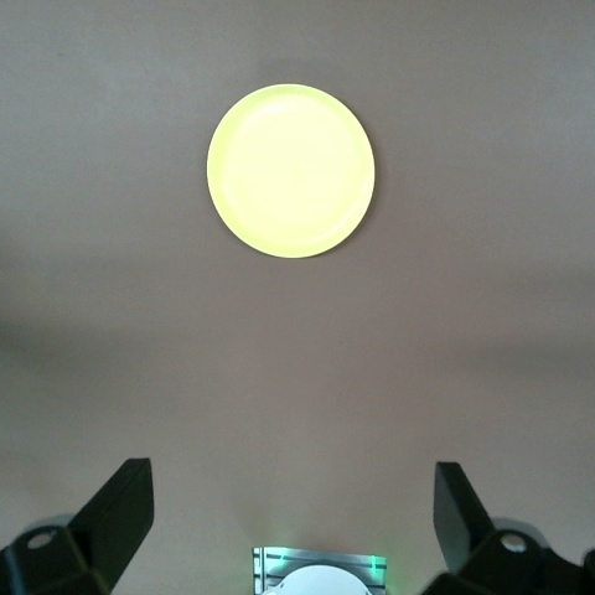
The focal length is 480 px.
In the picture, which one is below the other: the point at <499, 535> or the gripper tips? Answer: The point at <499, 535>
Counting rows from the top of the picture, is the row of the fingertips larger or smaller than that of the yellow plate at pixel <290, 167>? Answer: Larger
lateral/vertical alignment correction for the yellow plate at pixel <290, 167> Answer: Left: 3.0 cm / up: 16.2 cm
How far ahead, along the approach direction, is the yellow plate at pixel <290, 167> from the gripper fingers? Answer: Approximately 39.5 cm
